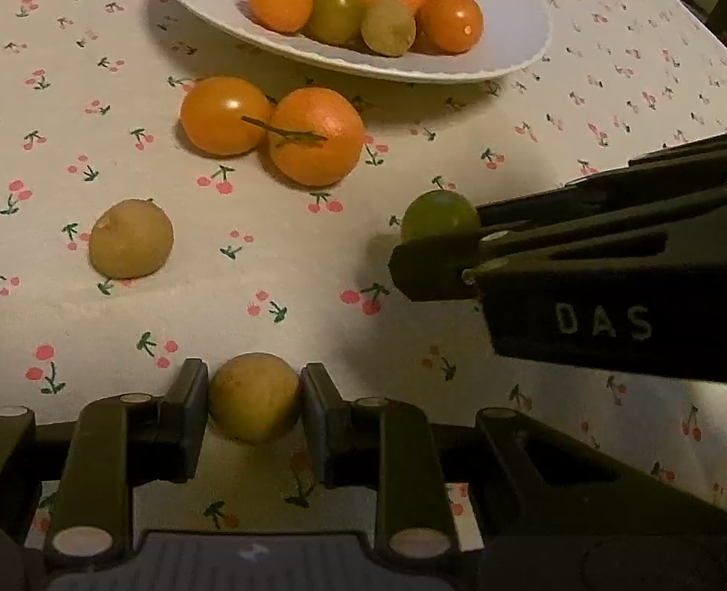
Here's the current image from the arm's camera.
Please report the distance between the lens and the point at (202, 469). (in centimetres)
15.5 cm.

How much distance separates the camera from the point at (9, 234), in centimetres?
17.9 cm.

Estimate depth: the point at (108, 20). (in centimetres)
25.9 cm.

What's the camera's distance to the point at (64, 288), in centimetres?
17.4 cm.

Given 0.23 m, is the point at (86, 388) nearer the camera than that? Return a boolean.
True

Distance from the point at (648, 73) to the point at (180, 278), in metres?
0.364 m.

